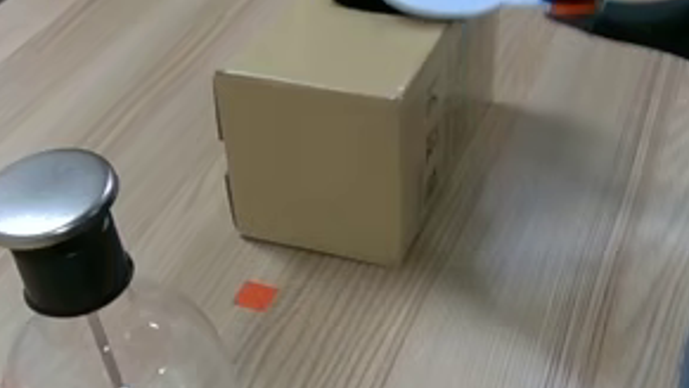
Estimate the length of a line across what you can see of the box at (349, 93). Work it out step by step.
True size ≈ 13.5 cm
Edges: (267, 239), (394, 15)
Size in the image = √((394 − 267)² + (239 − 15)²) = 257 px
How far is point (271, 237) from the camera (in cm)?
51.7
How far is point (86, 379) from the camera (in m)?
0.339
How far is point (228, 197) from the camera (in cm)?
51.5
